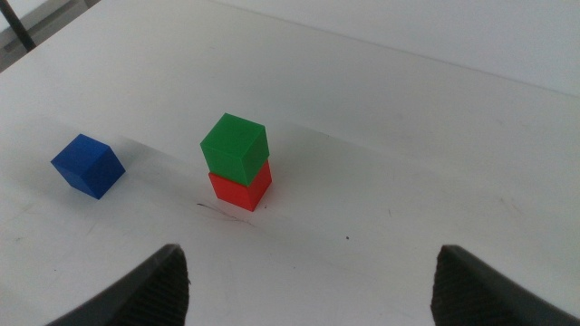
What distance separates pixel (9,62) from pixel (192,103) (centimeters)? No need to be exact. approximately 43 cm
What's the camera depth reading for pixel (362,130) (centimeters)? No need to be exact. approximately 55 cm
What's the distance from my viewpoint to pixel (192,103) (centimeters)? No need to be exact. approximately 60 cm
Work out how much farther pixel (355,62) lies from the camera than pixel (193,239) does. [centimeters] No need to be exact. approximately 16 cm
